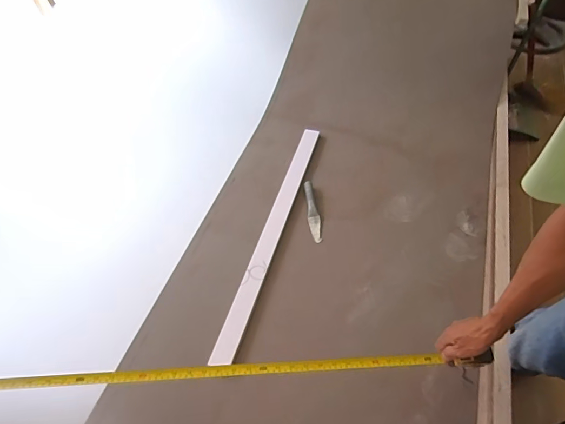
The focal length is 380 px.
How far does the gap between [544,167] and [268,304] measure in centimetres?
73.0

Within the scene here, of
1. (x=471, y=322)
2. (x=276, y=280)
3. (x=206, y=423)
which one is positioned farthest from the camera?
(x=276, y=280)

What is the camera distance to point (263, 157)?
127.7 centimetres

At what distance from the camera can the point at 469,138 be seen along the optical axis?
139.9cm

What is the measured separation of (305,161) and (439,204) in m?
0.446

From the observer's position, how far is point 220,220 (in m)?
1.128

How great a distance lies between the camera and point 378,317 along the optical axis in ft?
3.076

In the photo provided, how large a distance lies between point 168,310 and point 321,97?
39.02 inches

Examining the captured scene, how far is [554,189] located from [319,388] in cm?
64.4

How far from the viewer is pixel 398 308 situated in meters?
0.943

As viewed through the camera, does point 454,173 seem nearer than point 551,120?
Yes

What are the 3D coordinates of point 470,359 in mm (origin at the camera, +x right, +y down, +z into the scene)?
(324, 254, 638)

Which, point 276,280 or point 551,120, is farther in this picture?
point 551,120

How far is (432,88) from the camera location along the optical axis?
1721 millimetres

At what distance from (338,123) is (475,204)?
644 mm

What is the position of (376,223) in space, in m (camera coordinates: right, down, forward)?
(0.275, 0.032, 1.100)

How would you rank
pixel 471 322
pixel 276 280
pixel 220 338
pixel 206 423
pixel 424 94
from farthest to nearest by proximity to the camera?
1. pixel 424 94
2. pixel 276 280
3. pixel 220 338
4. pixel 206 423
5. pixel 471 322

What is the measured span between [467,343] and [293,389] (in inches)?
15.20

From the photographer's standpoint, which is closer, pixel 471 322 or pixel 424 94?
pixel 471 322

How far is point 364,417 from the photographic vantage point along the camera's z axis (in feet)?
2.608

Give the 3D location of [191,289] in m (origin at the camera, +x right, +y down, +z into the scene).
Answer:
(-0.244, 0.207, 1.053)

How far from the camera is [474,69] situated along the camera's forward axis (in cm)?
173.8

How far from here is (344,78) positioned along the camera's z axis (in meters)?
1.571
